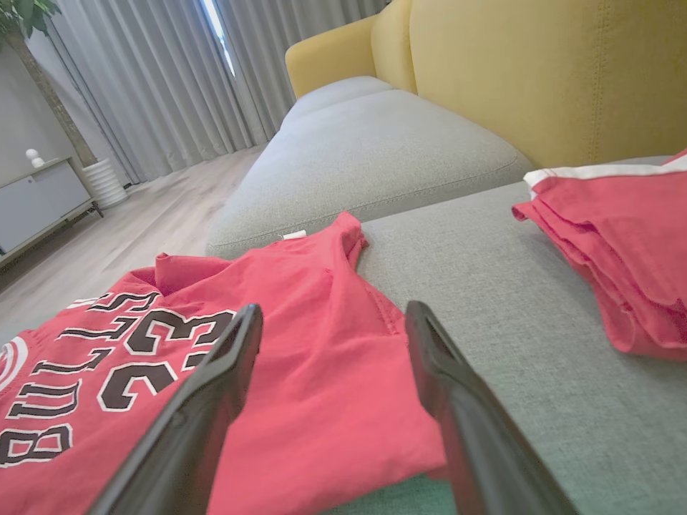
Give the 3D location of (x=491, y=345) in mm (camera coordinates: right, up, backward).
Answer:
(78, -46, -186)

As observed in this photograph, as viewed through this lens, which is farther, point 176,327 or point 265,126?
point 265,126

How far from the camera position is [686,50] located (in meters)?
0.409

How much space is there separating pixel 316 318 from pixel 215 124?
12.286ft

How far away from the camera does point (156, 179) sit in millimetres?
3543

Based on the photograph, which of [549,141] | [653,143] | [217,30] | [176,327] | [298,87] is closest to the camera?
[176,327]

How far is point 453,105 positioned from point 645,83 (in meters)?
0.588

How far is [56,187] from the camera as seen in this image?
2.364 metres

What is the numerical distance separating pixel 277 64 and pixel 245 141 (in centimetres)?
75.4

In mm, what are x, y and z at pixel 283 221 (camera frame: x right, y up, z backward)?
(-96, 57, -561)

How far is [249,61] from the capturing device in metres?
3.274

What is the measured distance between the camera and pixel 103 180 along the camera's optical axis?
113.98 inches

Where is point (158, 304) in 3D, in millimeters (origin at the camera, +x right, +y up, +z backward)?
(-152, -38, -280)

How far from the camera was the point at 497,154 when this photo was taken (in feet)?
1.825

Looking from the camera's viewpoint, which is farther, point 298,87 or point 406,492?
point 298,87

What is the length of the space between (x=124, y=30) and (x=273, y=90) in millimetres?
1361

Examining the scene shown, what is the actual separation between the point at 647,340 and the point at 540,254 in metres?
0.103

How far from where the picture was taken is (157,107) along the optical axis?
339.2cm

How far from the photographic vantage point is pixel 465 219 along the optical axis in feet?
1.064

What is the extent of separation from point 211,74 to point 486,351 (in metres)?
3.790

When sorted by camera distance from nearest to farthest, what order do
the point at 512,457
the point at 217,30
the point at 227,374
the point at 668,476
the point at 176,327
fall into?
the point at 512,457 < the point at 227,374 < the point at 668,476 < the point at 176,327 < the point at 217,30

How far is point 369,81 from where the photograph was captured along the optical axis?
190.9 centimetres

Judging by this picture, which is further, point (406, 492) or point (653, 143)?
point (653, 143)
